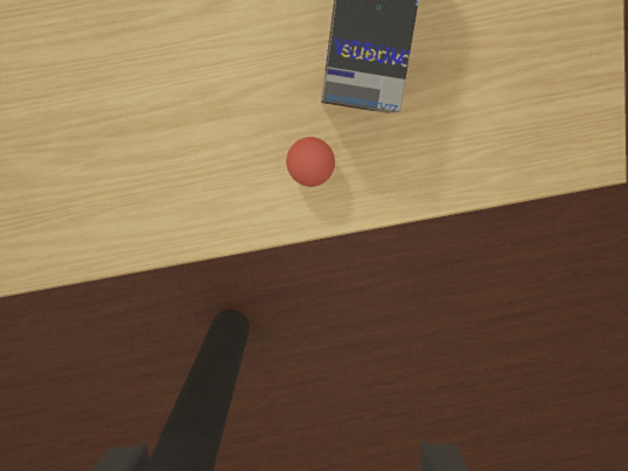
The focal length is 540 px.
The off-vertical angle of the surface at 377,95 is 90 deg.
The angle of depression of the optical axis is 78 deg.
